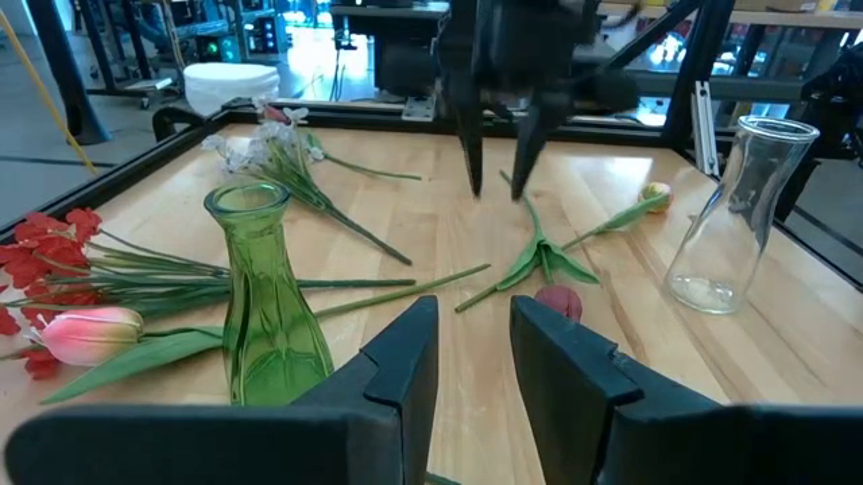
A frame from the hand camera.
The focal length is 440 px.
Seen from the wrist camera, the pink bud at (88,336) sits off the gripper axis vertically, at 8 cm down.
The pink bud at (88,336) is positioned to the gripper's left.
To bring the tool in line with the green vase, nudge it left.
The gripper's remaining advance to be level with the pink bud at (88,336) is 12 cm.
